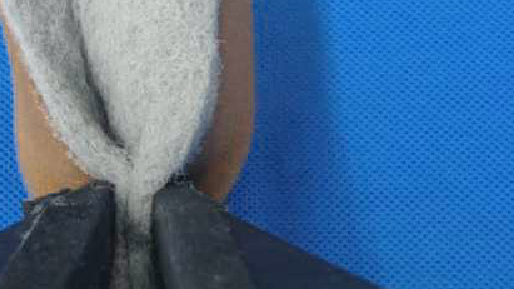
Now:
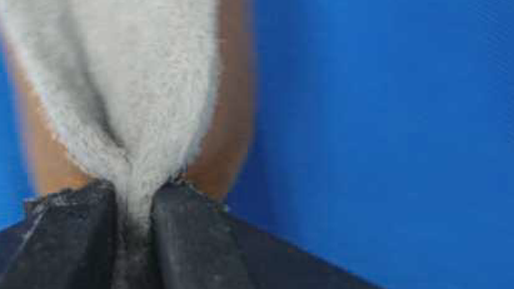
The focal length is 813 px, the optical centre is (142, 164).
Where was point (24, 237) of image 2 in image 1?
on the gripper
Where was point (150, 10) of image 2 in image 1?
moved
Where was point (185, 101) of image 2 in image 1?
moved
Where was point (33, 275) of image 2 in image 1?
on the gripper
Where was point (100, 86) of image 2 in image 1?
moved
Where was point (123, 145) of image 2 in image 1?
moved
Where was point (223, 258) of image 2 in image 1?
on the gripper
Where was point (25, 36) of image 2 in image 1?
moved
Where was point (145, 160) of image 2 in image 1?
moved
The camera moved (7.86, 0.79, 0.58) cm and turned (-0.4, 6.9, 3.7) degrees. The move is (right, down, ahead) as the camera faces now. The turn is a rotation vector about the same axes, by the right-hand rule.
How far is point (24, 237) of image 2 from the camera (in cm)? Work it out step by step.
Match in image 1: it moves with the camera, so can't triangulate
Depth ≈ 10.8 cm
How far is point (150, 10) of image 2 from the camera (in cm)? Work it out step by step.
Match in image 1: it moved, so can't triangulate
Depth ≈ 16.1 cm
